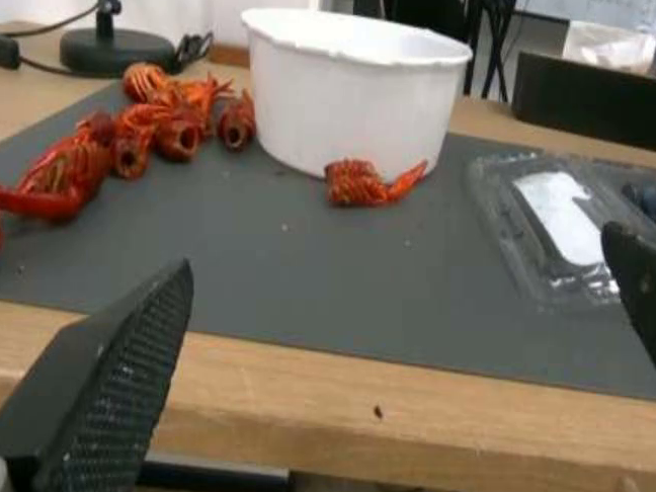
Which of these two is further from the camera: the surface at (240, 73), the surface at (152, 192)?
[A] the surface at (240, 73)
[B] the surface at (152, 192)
A
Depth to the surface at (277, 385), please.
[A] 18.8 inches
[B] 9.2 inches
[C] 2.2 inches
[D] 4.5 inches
B
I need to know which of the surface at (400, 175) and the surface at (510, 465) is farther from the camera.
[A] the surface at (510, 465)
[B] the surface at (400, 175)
B
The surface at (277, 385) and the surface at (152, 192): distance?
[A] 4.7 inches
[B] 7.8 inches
B
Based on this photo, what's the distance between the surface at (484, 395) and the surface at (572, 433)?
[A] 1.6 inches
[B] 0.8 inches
A
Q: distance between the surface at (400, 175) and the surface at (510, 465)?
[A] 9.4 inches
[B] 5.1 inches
A
